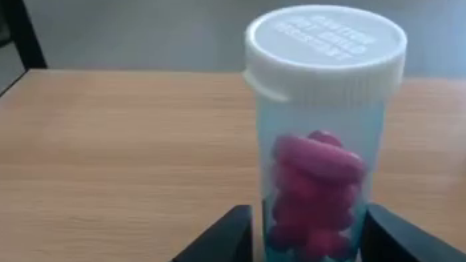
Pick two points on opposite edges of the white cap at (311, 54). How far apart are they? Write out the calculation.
Actual span: about 2.6 cm
Edge pixels: (246, 52), (404, 58)
Apparent span = sqrt((404 - 246)^2 + (58 - 52)^2) = 158 px
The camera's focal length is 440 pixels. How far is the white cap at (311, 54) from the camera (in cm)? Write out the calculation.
Distance from the camera = focal length * actual span / apparent span = 440 * 2.6 / 158 = 7.2 cm
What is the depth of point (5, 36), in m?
0.325
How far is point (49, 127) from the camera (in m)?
0.165
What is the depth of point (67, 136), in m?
0.160
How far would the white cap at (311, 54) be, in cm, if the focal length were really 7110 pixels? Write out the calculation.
Distance from the camera = focal length * actual span / apparent span = 7110 * 2.6 / 158 = 117.0 cm
